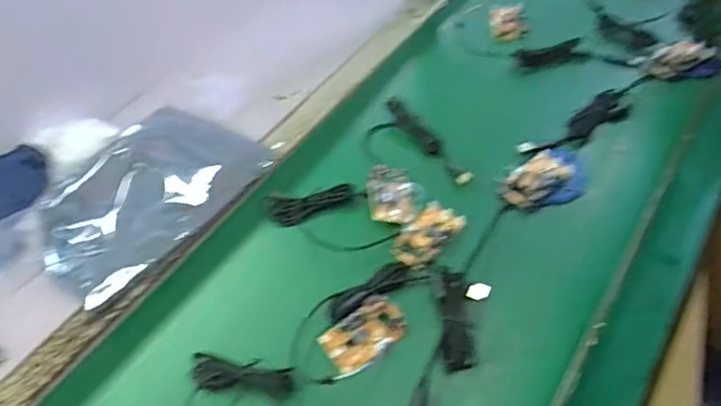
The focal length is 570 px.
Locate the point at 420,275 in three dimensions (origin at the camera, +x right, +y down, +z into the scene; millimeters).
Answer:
(63, 76, 605)

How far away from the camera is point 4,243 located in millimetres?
637

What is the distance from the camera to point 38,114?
81.6cm

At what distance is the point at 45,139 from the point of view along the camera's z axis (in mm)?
732

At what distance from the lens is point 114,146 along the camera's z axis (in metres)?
0.704

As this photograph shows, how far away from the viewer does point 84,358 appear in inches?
22.30

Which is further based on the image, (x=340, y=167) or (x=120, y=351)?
(x=340, y=167)

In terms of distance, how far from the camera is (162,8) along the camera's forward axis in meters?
0.910

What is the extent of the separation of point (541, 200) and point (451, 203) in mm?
100

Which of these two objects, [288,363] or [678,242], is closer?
[288,363]

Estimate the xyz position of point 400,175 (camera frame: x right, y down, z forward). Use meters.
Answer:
(0.047, -0.033, 0.680)

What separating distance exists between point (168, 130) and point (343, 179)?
0.795ft

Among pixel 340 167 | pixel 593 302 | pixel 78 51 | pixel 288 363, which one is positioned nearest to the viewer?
pixel 288 363

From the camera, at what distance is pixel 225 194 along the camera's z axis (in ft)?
2.281

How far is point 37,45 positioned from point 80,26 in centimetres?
7.0

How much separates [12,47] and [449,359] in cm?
68.8

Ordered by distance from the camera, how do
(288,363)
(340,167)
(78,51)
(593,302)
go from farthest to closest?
(78,51), (340,167), (593,302), (288,363)

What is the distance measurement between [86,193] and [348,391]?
38.9 cm

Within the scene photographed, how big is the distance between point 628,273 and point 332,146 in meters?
0.376

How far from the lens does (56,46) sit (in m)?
0.794

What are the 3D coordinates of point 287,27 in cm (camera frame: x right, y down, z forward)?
(-13.2, -31.8, 101.5)

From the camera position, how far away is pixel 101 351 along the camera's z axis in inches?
22.51

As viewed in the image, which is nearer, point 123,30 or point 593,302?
point 593,302
